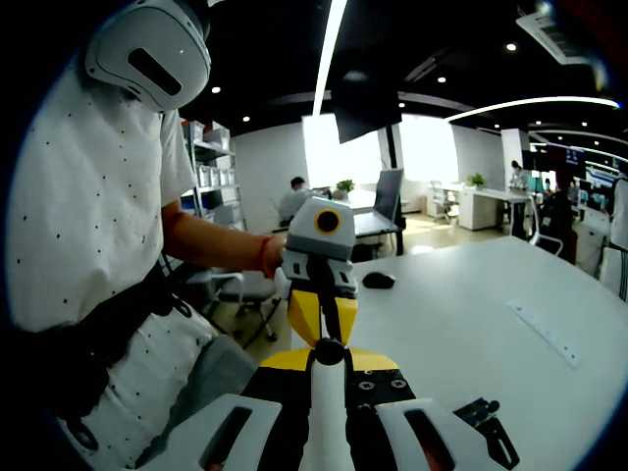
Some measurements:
Input: What's the difference between how far the spot at pixel column 442, row 162 is and how far the spot at pixel column 185, row 280 is from the camera?
Output: About 2.51 m
Input: How far into the scene is the spot at pixel column 371, row 373, counting from the camera?
Output: About 0.08 m
Input: I want to know how far the spot at pixel column 438, row 327 is from the camera.
Output: About 0.41 m
Input: What depth would a depth sensor at the camera report for the spot at pixel column 255, row 212?
Output: About 4.20 m
Input: Is it more than 8.3 m from the camera to the spot at pixel column 471, row 186?
Output: Nope
Input: How far away does the spot at pixel column 430, row 378 sit from the point where this was shot?
Output: About 0.29 m
Input: Distance between the spot at pixel column 438, row 327 and the spot at pixel column 442, row 162 please
Output: About 5.20 m
